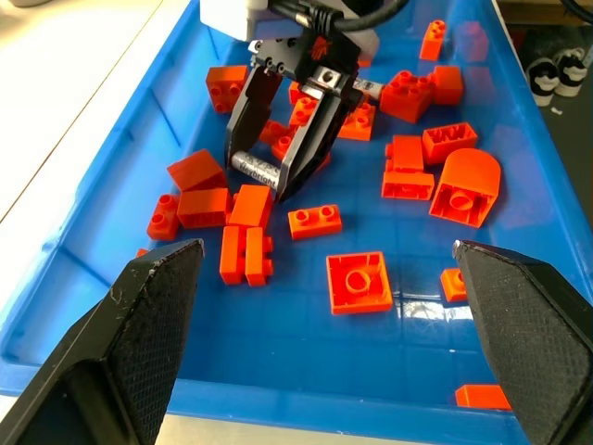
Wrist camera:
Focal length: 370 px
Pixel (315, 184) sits 24.4 cm from the camera.
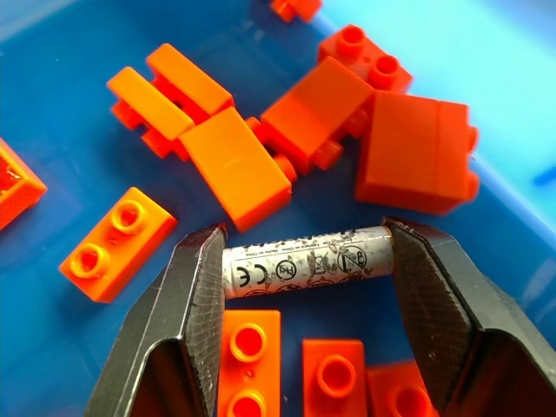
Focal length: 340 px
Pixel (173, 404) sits 6.2 cm from the camera.
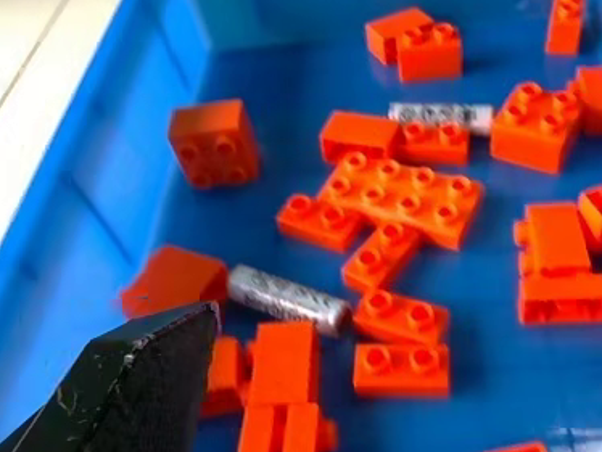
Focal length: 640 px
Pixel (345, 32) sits 35.5 cm from the camera.
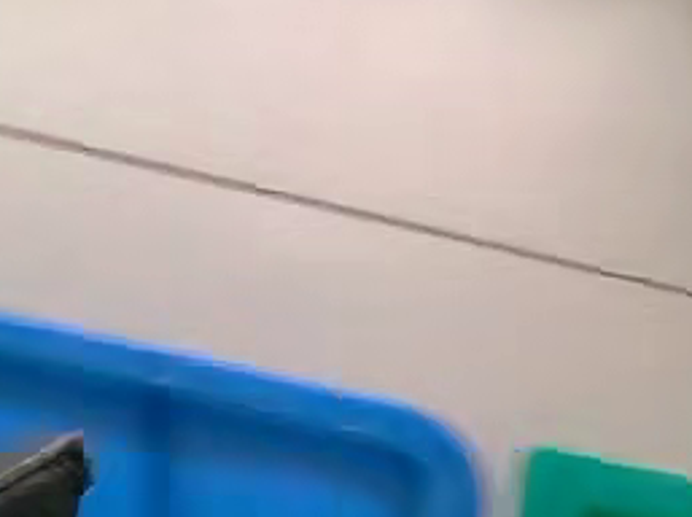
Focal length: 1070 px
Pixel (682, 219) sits 32.7 cm from the camera.
